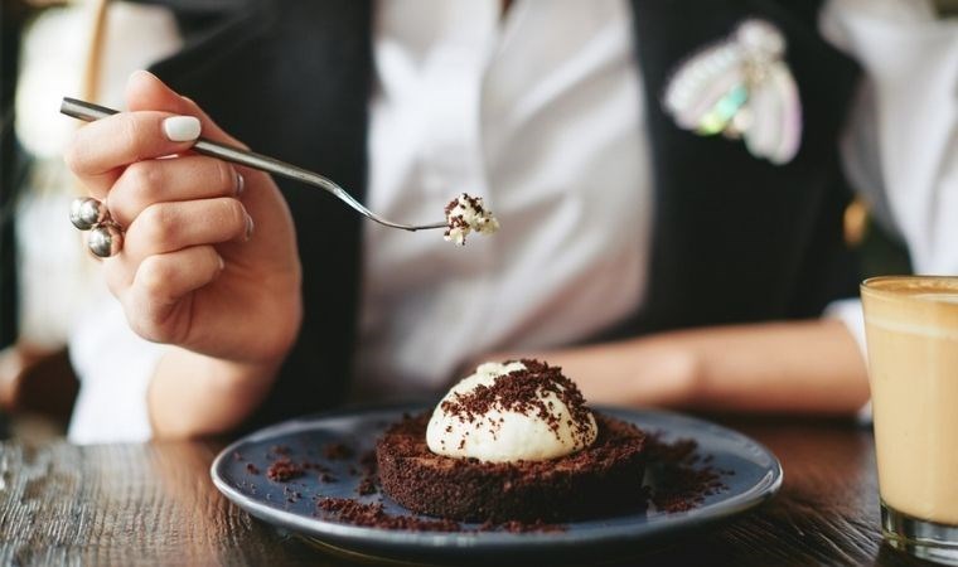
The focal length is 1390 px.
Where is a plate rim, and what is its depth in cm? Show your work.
Position in the image: (492, 539)
Endpoints: (214, 484), (774, 494)
Apparent size = sqrt((774 - 214)^2 + (494 - 484)^2) = 560 px
True size ≈ 18.7 cm
Distance = focal length * true size / apparent size = 1390 * 18.7 / 560 = 46.4 cm
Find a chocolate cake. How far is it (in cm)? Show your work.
Position in the image: (514, 481)
Endpoints: (381, 476), (640, 479)
Apparent size = sqrt((640 - 381)^2 + (479 - 476)^2) = 259 px
True size ≈ 9.5 cm
Distance = focal length * true size / apparent size = 1390 * 9.5 / 259 = 51.0 cm
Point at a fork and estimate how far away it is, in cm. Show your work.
Position in the image: (250, 161)
Endpoints: (64, 97), (446, 226)
Apparent size = sqrt((446 - 64)^2 + (226 - 97)^2) = 403 px
True size ≈ 15.8 cm
Distance = focal length * true size / apparent size = 1390 * 15.8 / 403 = 54.5 cm
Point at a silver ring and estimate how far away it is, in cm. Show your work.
Position in the image: (96, 226)
Endpoints: (76, 198), (116, 252)
Apparent size = sqrt((116 - 76)^2 + (252 - 198)^2) = 67 px
True size ≈ 2.6 cm
Distance = focal length * true size / apparent size = 1390 * 2.6 / 67 = 53.9 cm
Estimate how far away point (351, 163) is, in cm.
75.3
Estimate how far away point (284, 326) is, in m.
0.627
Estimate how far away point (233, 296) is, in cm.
60.9
